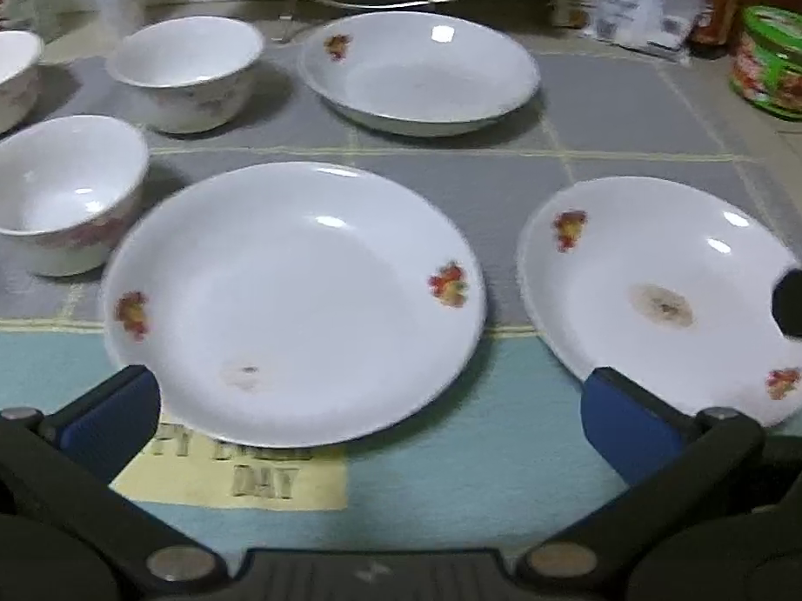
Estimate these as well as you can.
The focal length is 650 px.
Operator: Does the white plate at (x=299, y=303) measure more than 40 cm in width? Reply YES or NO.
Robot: NO.
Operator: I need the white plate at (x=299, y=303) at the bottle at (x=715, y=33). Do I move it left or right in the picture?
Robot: Right.
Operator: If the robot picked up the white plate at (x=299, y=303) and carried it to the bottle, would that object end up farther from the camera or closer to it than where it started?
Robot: Farther.
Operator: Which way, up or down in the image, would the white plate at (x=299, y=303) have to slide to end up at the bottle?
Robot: Up.
